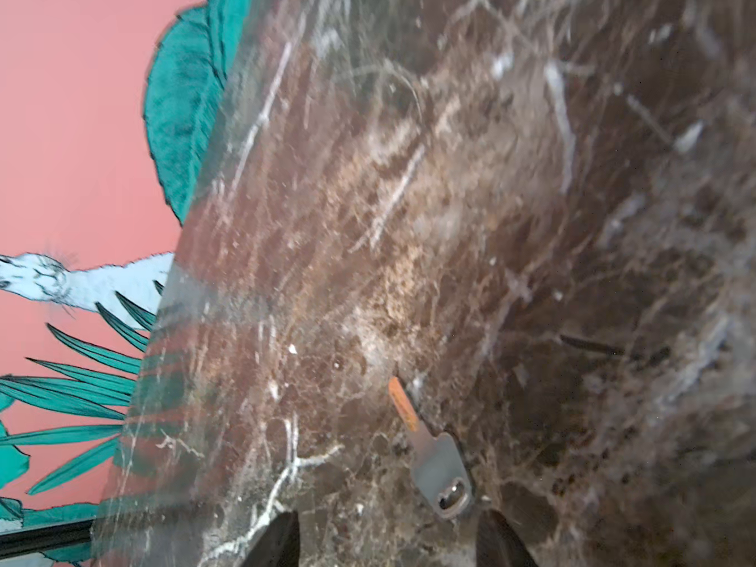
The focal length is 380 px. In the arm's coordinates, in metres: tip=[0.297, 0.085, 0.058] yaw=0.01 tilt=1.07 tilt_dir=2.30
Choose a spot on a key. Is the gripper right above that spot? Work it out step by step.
Key: at (435, 461)
Going straight down, the gripper lands at: (485, 505)
Gap right in the picture ≈ -0.018 m
Gap up in the picture ≈ 0.011 m
Picture right, in the arm's axes = (cos(yaw), sin(yaw)) = (cos(0.01), sin(0.01)) = (1.000, 0.010)
Picture up, in the arm's axes = (-sin(yaw), cos(yaw)) = (-0.010, 1.000)
Move = gap right · picture right + gap up · picture up = -0.018 · (1.000, 0.010) + 0.011 · (-0.010, 1.000) = (-0.018, 0.011) m
Goal = tip + move = (0.297, 0.085) + (-0.018, 0.011) = (0.279, 0.096) m
Length of the move = √((-0.018)² + 0.011²) = 0.021 m
Lined up (within 0.02 m)? 0.021 ≥ 0.02, so no
